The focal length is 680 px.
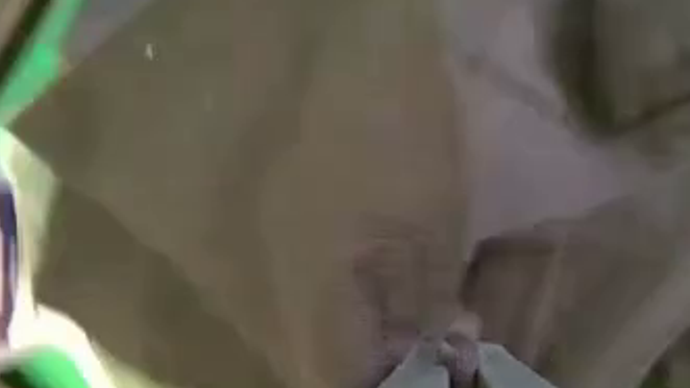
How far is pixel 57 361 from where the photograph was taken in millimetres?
346

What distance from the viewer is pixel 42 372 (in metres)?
0.35

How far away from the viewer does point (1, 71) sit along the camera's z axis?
1.156 ft

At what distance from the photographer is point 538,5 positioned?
284 millimetres

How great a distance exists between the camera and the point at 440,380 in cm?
8.7

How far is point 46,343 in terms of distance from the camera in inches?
11.66

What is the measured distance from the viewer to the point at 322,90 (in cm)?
26.0

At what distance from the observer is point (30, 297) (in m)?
0.27
